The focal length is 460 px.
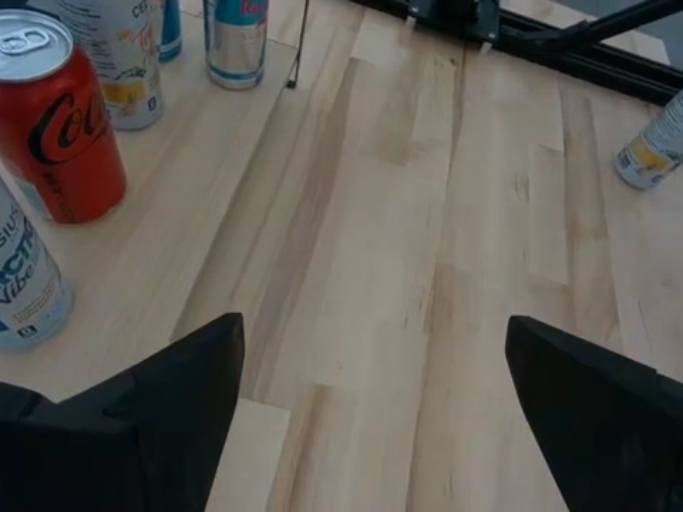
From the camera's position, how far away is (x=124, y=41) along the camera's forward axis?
31.3 cm

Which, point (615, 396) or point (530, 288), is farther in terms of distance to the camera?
point (530, 288)

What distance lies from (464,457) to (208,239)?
249 mm

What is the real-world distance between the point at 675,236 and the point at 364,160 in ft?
1.188

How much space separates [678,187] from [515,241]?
0.880 feet

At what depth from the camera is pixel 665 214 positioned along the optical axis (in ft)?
1.729

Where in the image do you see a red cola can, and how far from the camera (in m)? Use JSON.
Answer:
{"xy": [44, 121], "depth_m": 0.248}

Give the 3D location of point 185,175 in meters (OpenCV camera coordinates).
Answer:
(-0.123, -0.064, 0.365)

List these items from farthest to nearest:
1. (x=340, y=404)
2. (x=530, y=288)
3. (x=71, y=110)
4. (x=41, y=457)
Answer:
(x=530, y=288) > (x=340, y=404) > (x=71, y=110) > (x=41, y=457)

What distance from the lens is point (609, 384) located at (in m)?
0.075

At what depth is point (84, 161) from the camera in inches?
11.24

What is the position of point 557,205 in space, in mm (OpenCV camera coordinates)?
(235, -55, 498)

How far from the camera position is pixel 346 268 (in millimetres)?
403

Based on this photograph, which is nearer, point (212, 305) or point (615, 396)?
point (615, 396)

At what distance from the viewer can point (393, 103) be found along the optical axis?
53.0cm

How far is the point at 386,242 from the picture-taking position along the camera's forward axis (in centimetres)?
42.6

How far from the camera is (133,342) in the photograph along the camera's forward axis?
0.291m

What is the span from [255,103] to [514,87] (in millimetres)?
358
